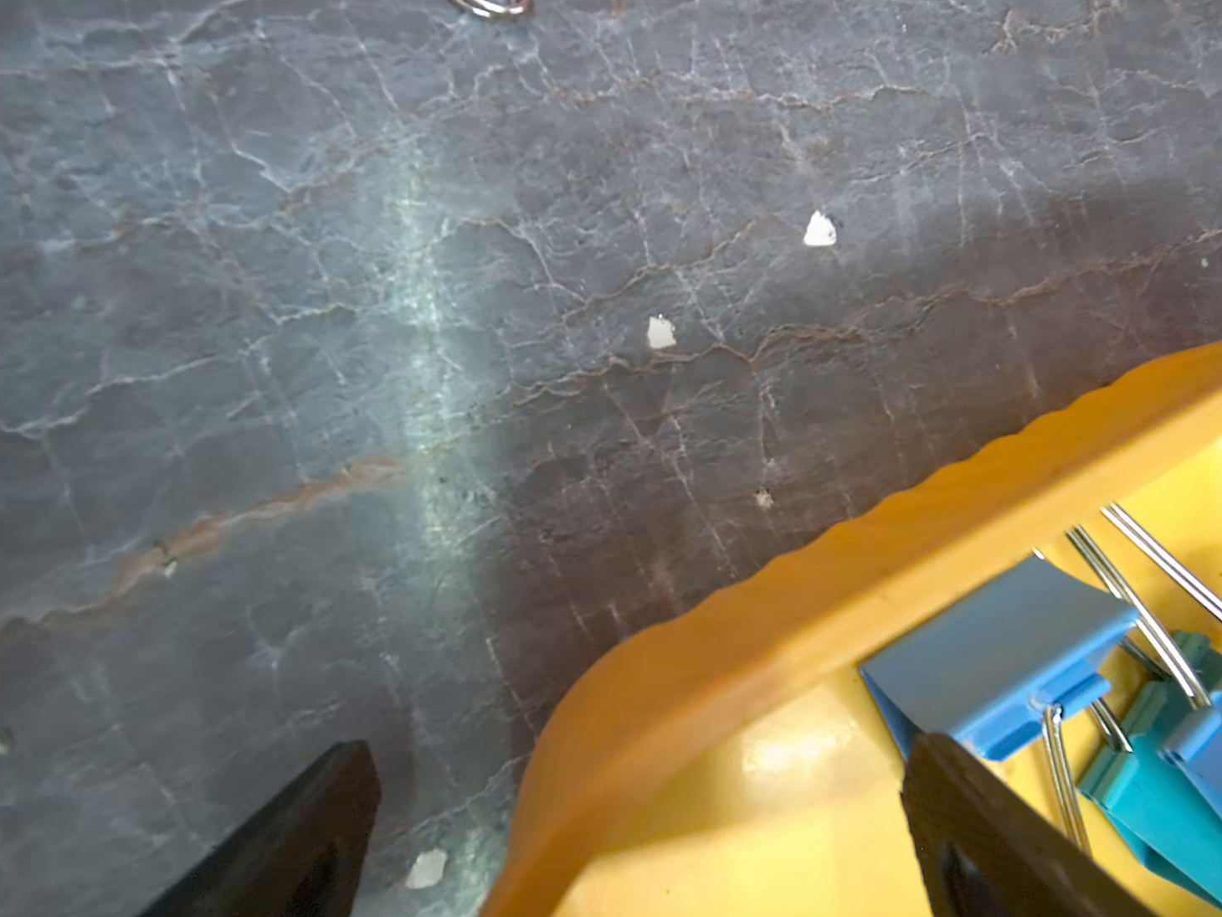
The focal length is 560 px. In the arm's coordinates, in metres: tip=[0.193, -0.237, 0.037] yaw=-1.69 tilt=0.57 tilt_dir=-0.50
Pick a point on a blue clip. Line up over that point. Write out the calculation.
Blue clip: pixel (1007, 656)
Where the gripper would land: (611, 698)
Error right in the image ≈ 0.080 m
Error up in the image ≈ 0.010 m
Image right, in the arm's axes = (cos(yaw), sin(yaw)) = (cos(-1.69), sin(-1.69)) = (-0.119, -0.993)
Image up, in the arm's axes = (-sin(yaw), cos(yaw)) = (0.993, -0.119)
Move = error right * image right + error up * image up = 0.080 * (-0.119, -0.993) + 0.010 * (0.993, -0.119) = (0.000, -0.081) m
Goal = tip + move = (0.193, -0.237) + (0.000, -0.081) = (0.193, -0.318) m
Length of the move = sqrt(0.000^2 + (-0.081)^2) = 0.081 m
Lined up before the move (within 0.02 m)? 0.081 >= 0.02, so no
